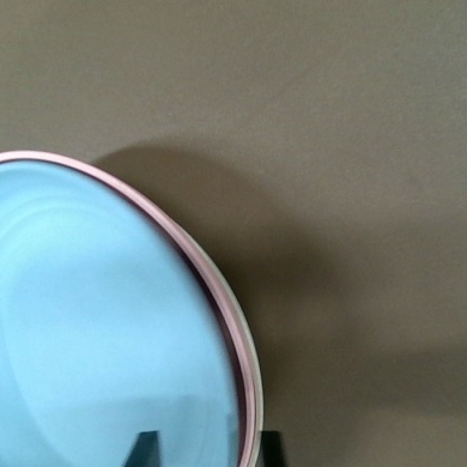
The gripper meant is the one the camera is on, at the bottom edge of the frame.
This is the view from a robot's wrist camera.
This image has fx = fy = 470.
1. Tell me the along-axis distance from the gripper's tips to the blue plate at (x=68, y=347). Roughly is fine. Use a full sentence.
For the fingertips to be even with the blue plate at (x=68, y=347), the arm must advance 3 in.
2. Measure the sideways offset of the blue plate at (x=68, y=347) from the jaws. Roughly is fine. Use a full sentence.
The left/right gap between the gripper fingers and the blue plate at (x=68, y=347) measures 3 in left.
